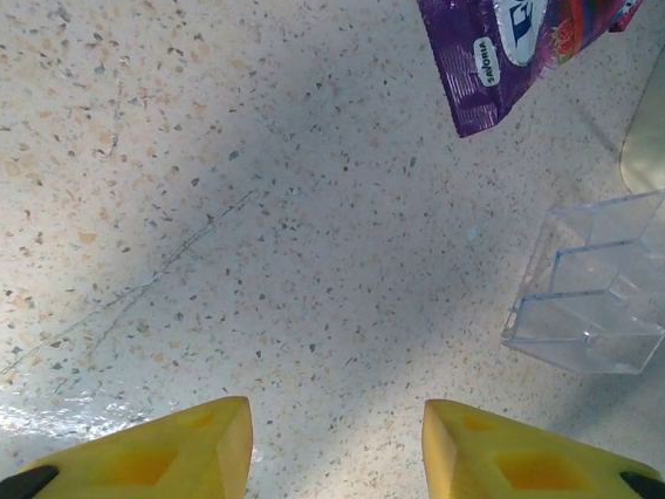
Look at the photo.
Distance between the point at (652, 45) and the point at (123, 370) please
1. 41.0 cm
2. 69.1 cm
1.
How do the point at (573, 374) and the point at (437, 232) compare, which is closer to the camera?
1. the point at (437, 232)
2. the point at (573, 374)
1.
How far is the point at (652, 45) from where the picture was taken?
1. 33.8 cm
2. 8.9 cm
3. 17.4 cm
4. 65.9 cm
1.
If I drew a straight line from the point at (437, 232) to the point at (384, 349), how long would it be?
1. 7.0 cm
2. 0.8 cm
3. 3.4 cm
4. 1.7 cm
1.
Verify: the point at (412, 402) has smaller depth from the camera than the point at (123, 370).
1. Yes
2. No
2.
Does the point at (142, 336) appear closer to the camera than the point at (384, 349) in this picture?
1. No
2. Yes
2.
Estimate, in the real 3D scene, the distance from the point at (142, 336) to the point at (412, 402).
1. 24.6 cm
2. 16.0 cm
2.
